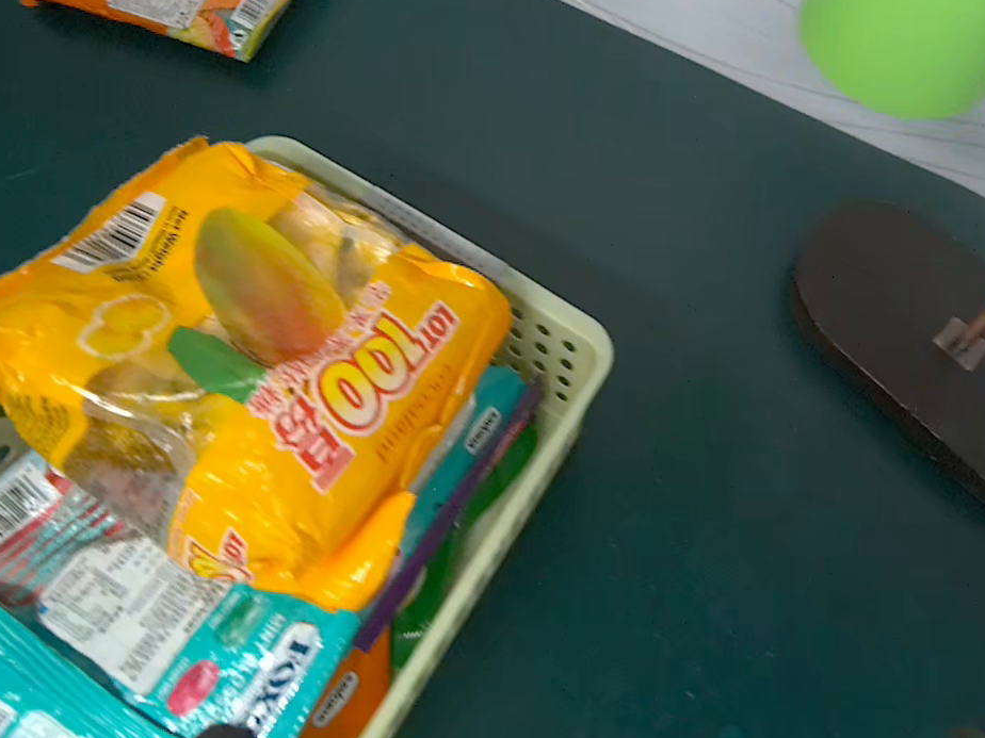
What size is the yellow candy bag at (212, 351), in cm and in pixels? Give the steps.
Physical size ≈ 17.4 cm
Opposite edges: (42, 254), (418, 470)
Size in pixels = sqrt((418 - 42)^2 + (470 - 254)^2) = 434 px
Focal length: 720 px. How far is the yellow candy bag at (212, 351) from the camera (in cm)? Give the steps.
Depth = focal length * physical size / size in pixels = 720 * 17.4 / 434 = 28.9 cm
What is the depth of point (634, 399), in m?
0.414
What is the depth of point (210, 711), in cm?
25.7
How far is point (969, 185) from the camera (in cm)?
51.9
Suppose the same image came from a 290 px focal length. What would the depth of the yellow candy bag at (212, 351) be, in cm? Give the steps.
Depth = focal length * physical size / size in pixels = 290 * 17.4 / 434 = 11.6 cm
